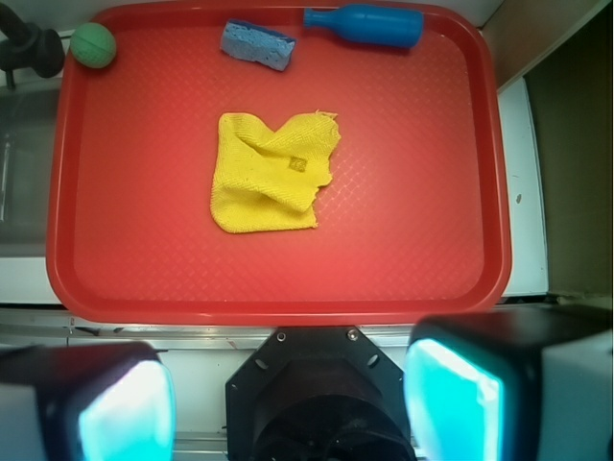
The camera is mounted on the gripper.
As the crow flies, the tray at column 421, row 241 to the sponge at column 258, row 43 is 239 millimetres.
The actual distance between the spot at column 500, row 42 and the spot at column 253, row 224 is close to 302 millimetres.
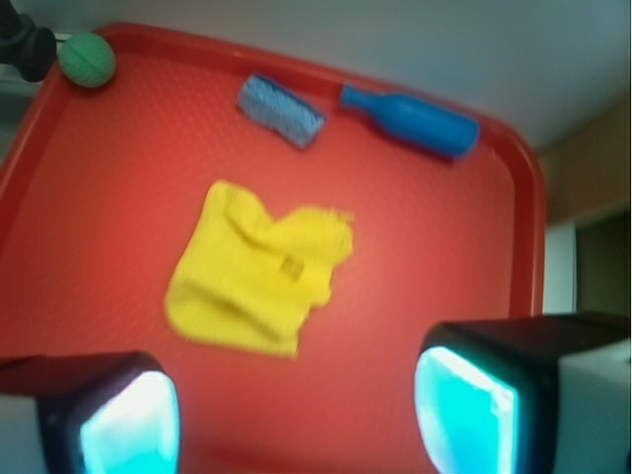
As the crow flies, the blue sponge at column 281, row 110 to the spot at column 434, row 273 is 176 millimetres.
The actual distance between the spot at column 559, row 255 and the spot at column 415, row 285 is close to 143 millimetres.
